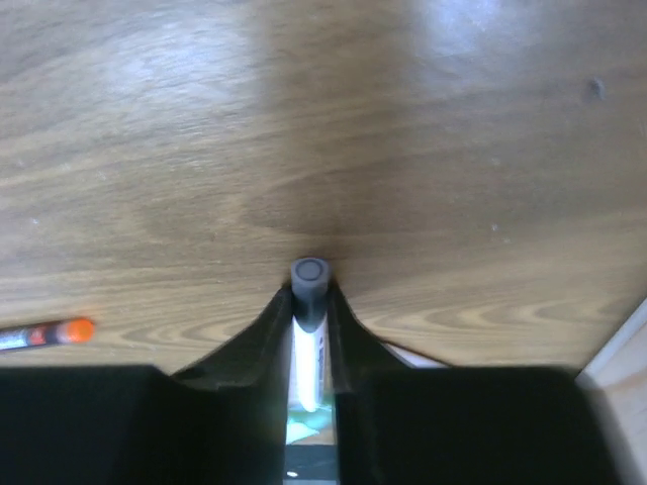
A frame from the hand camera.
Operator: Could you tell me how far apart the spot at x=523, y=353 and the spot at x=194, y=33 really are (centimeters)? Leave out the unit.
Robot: 18.0
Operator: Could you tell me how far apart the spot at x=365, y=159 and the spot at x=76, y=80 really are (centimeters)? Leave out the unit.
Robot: 6.9
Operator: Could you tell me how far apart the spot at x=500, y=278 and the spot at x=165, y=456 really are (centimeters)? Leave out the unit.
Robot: 12.4
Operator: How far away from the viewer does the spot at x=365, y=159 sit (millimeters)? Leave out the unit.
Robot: 102
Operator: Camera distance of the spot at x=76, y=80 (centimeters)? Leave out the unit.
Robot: 8.8
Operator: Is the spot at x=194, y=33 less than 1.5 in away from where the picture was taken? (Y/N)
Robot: N
